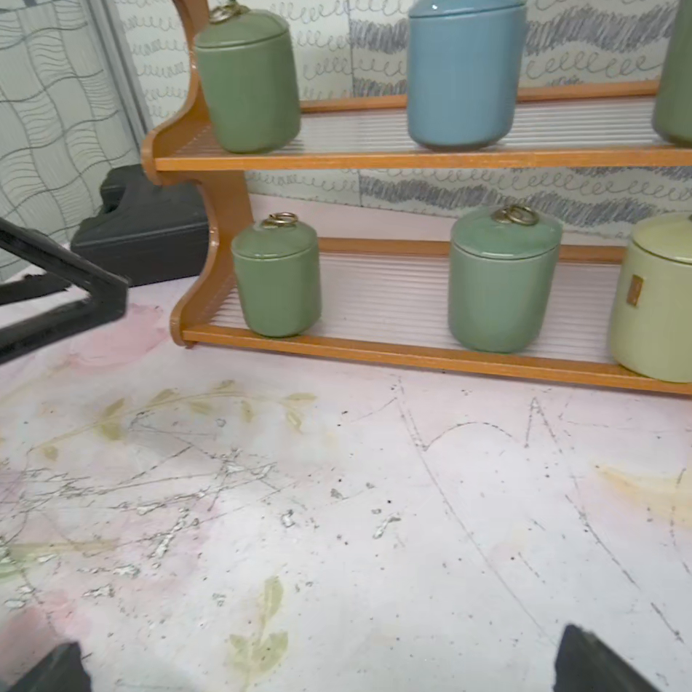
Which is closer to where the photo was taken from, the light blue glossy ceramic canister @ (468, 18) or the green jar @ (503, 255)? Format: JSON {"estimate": "light blue glossy ceramic canister"}
